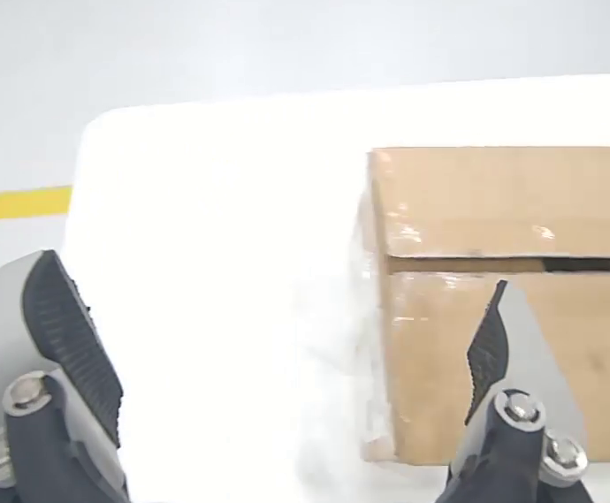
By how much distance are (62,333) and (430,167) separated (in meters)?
0.305

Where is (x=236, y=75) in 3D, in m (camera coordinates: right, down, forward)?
(-0.239, -0.614, 1.478)

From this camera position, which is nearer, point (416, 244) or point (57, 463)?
point (57, 463)

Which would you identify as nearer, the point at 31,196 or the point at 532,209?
the point at 532,209

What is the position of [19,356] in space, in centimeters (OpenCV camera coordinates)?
(-5.4, 2.0, 7.5)

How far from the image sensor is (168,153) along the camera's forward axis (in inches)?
21.59

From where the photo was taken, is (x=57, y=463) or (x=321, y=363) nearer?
(x=57, y=463)

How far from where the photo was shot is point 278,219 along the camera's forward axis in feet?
1.655

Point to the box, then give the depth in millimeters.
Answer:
(602, 326), 273 millimeters

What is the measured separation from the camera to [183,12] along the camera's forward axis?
162.4 centimetres

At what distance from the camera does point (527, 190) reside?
32.7cm

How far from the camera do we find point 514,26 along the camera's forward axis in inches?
64.24

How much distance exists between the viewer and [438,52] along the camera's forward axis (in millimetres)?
1554

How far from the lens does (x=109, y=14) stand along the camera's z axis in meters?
1.615

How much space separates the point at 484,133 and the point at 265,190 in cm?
29.7

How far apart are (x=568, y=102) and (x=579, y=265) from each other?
0.405m

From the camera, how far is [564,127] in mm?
570

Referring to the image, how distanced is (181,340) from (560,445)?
40.4cm
